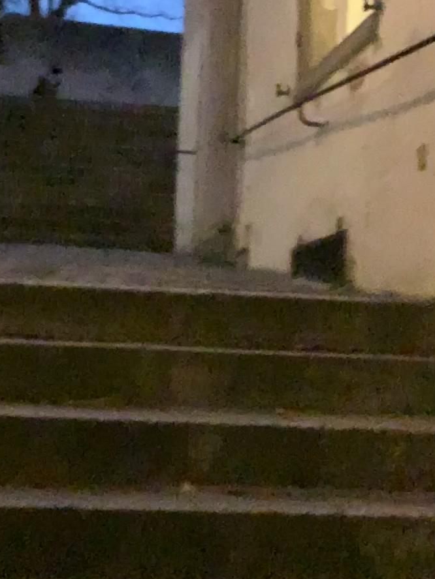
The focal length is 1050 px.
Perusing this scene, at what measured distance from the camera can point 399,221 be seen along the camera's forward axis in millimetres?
3824

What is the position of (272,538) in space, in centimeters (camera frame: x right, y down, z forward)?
(12, 54, 226)

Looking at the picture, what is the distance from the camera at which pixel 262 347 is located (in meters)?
3.00

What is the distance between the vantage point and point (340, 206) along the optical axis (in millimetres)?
4556

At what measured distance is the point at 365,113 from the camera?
14.1ft

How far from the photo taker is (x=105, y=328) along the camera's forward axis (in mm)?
3028

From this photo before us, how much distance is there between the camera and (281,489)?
2385 millimetres

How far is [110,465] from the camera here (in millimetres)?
2420

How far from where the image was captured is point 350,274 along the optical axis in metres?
4.29

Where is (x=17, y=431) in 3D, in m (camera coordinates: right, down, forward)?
(-0.48, 0.34, 2.49)

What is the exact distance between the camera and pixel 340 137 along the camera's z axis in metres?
4.59

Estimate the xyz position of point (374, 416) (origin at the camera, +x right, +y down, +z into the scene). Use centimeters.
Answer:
(40, 32, 266)
